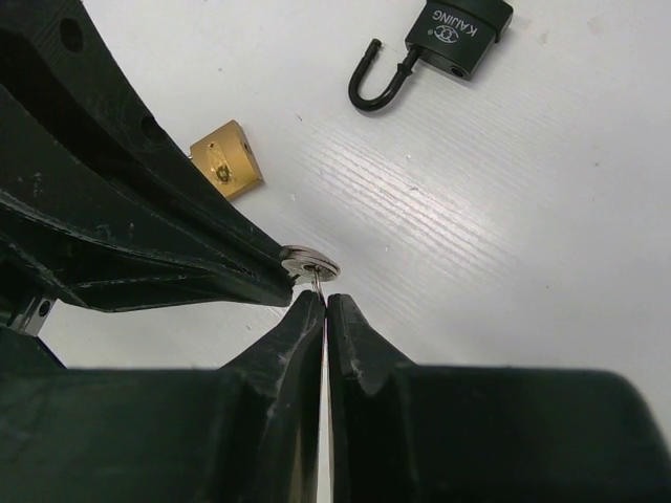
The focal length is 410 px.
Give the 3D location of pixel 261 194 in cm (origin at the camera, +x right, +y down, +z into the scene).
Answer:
(-5.7, -4.3, 32.9)

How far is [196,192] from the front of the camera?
0.136 meters

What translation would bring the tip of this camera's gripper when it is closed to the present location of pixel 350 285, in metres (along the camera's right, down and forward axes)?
(0.015, 0.008, 0.151)

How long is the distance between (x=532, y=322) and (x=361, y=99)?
0.640 feet

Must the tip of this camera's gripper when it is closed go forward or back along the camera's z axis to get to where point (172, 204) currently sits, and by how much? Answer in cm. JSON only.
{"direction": "back", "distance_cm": 1.9}

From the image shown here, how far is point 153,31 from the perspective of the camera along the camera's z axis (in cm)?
37.6

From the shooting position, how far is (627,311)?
0.820 feet

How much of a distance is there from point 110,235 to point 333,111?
238 mm

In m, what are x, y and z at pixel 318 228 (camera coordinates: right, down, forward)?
(-0.011, -0.015, 0.312)

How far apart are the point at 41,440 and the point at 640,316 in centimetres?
30.3

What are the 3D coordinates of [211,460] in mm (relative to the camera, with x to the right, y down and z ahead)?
(-10, 18, 35)

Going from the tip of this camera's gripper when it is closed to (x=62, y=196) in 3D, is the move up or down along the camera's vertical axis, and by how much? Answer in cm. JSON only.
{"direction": "up", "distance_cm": 3.1}

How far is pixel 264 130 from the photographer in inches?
13.11

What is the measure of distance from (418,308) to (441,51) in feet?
0.570

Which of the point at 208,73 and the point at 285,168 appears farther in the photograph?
the point at 208,73

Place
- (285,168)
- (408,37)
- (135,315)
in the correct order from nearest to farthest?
(408,37) < (285,168) < (135,315)

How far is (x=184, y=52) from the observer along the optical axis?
36.4cm

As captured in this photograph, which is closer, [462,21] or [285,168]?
[462,21]

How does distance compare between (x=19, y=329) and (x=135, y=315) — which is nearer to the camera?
(x=19, y=329)

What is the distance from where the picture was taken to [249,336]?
32.1cm

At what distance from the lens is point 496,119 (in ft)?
0.925

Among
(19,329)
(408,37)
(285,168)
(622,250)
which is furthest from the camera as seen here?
(285,168)

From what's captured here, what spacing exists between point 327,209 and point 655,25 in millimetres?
243

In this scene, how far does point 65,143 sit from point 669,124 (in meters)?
0.318

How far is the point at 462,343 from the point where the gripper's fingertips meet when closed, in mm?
161

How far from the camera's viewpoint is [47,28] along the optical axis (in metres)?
0.093

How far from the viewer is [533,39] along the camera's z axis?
280 millimetres
